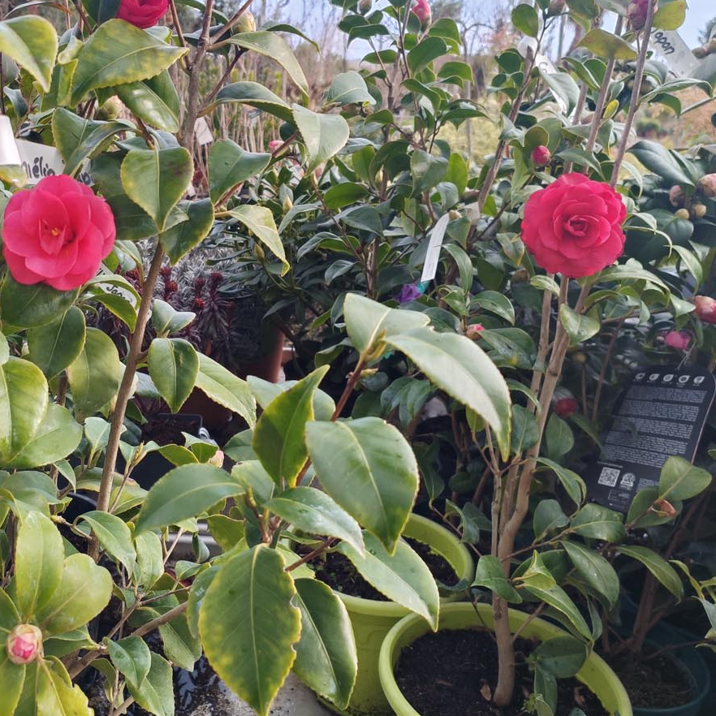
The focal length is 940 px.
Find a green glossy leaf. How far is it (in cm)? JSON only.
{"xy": [251, 625], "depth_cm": 45.8}
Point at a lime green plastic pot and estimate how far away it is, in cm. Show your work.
Position in the image: (386, 618)
Opposite edges: (345, 713), (440, 525)
Apparent size = √((440 - 345)² + (713 - 525)²) = 211 px
Actual size ≈ 20.9 cm
Depth = focal length · actual size / apparent size = 940 · 20.9 / 211 = 93.1 cm
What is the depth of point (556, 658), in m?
0.78
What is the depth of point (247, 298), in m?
1.32
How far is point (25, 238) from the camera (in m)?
0.50
